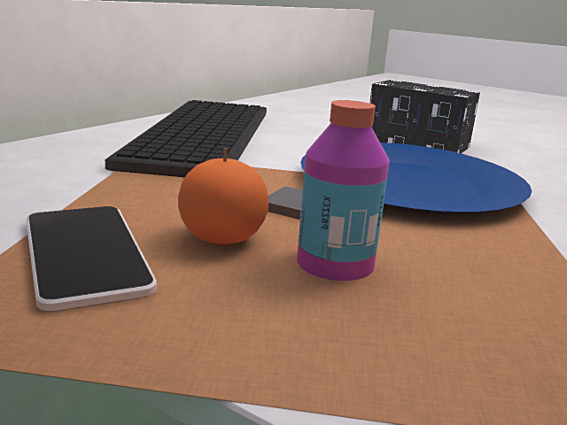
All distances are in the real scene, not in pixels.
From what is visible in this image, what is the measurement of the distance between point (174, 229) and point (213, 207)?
0.234 feet

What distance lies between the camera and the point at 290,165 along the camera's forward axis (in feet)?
2.20

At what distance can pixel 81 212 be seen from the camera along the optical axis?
18.46 inches

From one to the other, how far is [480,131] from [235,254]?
630mm

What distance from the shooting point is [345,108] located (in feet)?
1.23

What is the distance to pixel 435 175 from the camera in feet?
2.14

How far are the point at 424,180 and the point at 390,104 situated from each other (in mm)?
188

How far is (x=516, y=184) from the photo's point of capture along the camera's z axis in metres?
0.61

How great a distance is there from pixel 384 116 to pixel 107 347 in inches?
22.65

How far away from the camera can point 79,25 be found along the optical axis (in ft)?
2.64

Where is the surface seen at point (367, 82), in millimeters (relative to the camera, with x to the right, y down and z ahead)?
(202, -314, 1372)

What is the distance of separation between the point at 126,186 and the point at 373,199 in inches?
10.91

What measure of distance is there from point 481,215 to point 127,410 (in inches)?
33.25

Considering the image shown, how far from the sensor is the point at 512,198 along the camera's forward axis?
0.56m

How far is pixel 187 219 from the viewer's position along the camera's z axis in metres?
0.42

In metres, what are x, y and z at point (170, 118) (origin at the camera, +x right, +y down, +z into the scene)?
(-0.156, -0.130, 0.782)

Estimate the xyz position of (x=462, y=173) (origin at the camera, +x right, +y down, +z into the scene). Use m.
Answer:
(0.209, -0.046, 0.663)

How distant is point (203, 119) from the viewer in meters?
0.79
